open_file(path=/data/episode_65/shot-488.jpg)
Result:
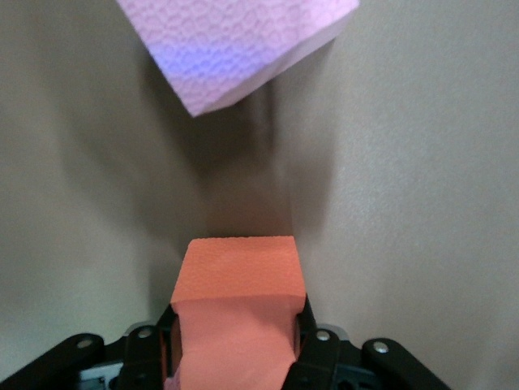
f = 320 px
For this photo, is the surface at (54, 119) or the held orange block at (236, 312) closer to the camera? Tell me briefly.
The held orange block at (236, 312) is closer.
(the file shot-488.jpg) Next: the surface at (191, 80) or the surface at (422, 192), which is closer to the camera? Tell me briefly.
That would be the surface at (191, 80).
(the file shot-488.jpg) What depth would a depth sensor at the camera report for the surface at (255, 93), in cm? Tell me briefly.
It's about 15.4 cm away.
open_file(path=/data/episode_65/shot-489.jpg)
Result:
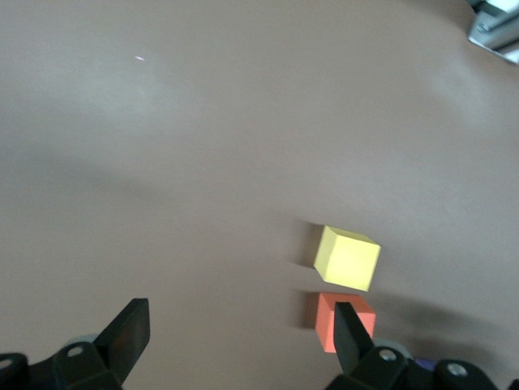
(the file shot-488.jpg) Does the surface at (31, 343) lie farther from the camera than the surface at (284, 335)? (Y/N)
Y.
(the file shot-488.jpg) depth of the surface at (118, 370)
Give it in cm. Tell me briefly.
Somewhere near 10.4 cm.
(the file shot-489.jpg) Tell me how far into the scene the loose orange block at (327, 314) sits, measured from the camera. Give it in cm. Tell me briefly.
Around 42.4 cm.
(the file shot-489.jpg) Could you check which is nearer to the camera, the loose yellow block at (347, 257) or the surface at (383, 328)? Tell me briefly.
The loose yellow block at (347, 257), it seems.
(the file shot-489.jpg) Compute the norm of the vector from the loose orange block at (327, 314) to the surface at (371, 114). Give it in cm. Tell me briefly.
The distance is about 28.4 cm.
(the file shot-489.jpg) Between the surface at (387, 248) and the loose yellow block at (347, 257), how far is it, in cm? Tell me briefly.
10.1 cm or so.
